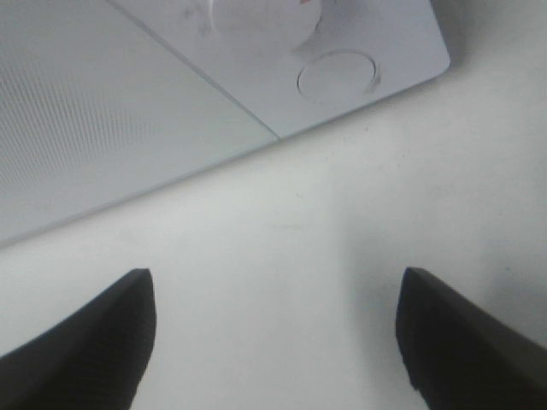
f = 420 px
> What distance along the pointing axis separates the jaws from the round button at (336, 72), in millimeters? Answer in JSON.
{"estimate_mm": 87}
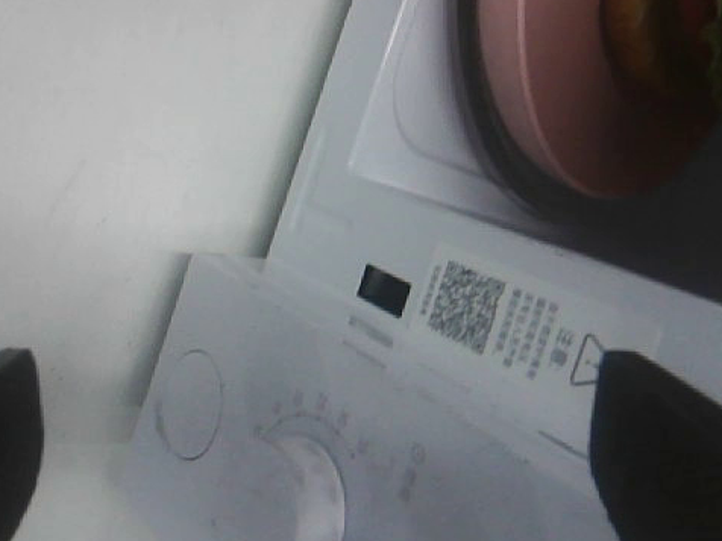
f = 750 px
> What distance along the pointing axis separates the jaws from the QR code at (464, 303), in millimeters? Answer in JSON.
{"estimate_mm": 72}
